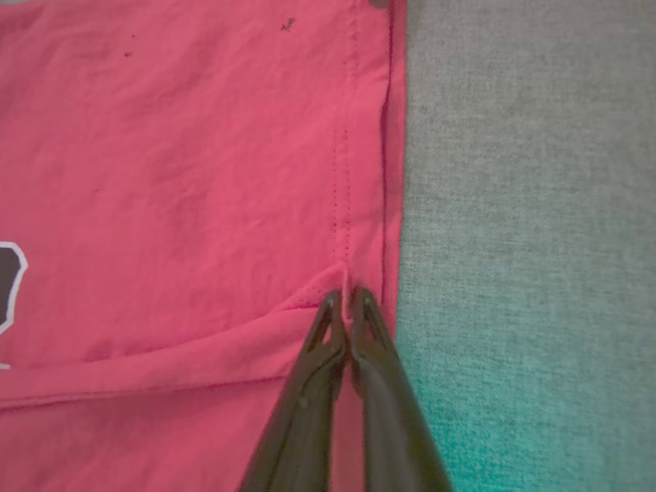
farther from camera: the spot at (534, 262) than the spot at (118, 184)? Yes or no?
no
farther from camera: the spot at (98, 315) than the spot at (152, 31)? Yes or no?
no
Check whether the distance from the camera to the spot at (294, 167) is below 60 mm. Yes or no?
no
Depth of the spot at (219, 325) from the viewer?
115 mm from the camera.
Checking: how far is the spot at (286, 251) from my camera right now?
Estimated at 118 mm.
So how far is the spot at (152, 31) from the spot at (286, 251)?
Estimated: 118 mm.
